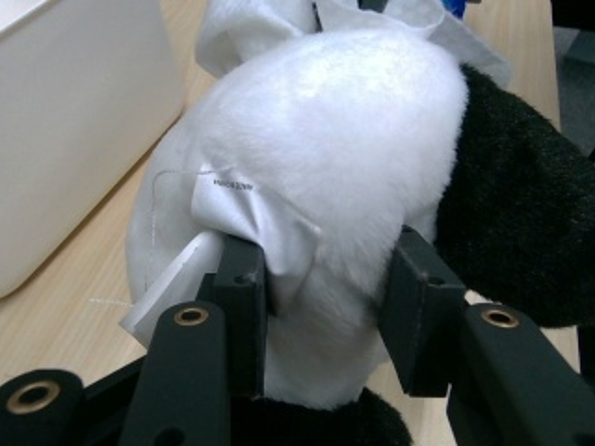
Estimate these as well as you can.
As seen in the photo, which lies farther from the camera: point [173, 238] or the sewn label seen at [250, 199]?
Point [173, 238]
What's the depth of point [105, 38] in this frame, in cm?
25.6 cm
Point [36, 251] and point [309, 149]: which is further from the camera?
Point [36, 251]
